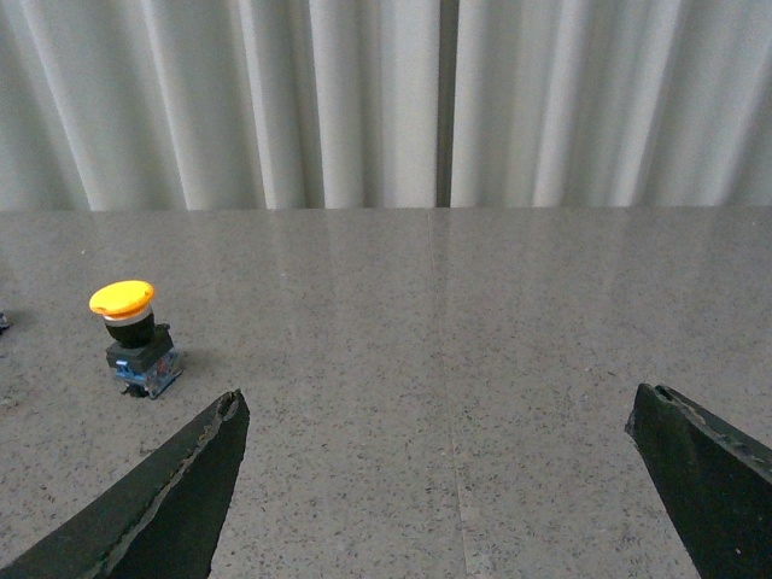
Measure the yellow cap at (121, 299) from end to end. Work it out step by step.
Real span ≈ 3.7 cm
Edge pixels: (91, 299), (150, 299)
Span in pixels = 150 − 91 = 59 px
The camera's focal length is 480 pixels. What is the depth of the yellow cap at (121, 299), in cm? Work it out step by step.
Distance = focal length × real span / span in pixels = 480 × 3.7 / 59 = 30.1 cm
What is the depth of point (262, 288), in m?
0.477
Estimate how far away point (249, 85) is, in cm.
63.4
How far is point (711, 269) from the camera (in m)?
0.503
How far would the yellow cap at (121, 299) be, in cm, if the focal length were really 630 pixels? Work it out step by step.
Distance = focal length × real span / span in pixels = 630 × 3.7 / 59 = 39.5 cm
